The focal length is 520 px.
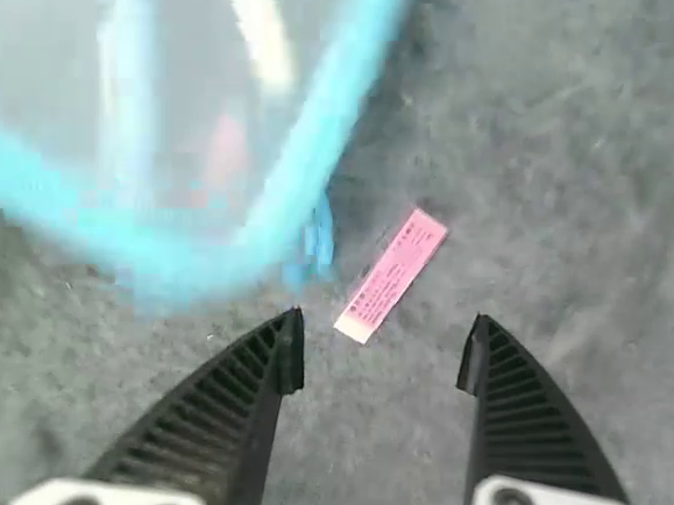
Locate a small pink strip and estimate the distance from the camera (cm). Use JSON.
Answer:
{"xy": [390, 276], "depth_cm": 20.9}

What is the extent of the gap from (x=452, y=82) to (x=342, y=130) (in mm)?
46

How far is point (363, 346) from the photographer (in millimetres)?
233

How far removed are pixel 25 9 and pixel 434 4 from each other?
0.494ft

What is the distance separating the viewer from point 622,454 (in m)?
0.250

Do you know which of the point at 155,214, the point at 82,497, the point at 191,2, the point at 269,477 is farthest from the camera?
the point at 269,477

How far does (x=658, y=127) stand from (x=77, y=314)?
0.252 metres

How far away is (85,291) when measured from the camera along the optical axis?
22.5 centimetres

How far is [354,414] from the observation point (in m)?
0.242

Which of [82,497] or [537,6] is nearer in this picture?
[82,497]

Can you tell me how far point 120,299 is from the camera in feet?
0.742

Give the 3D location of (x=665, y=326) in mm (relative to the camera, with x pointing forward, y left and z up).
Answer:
(230, -146, -33)

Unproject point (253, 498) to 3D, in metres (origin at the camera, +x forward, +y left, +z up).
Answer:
(0.097, 0.015, -0.045)

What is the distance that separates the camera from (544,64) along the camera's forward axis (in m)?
0.201

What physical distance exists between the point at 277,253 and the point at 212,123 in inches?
2.27

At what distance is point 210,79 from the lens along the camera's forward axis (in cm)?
20.1

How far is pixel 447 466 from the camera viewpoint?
0.250m

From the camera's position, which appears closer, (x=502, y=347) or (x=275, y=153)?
(x=502, y=347)
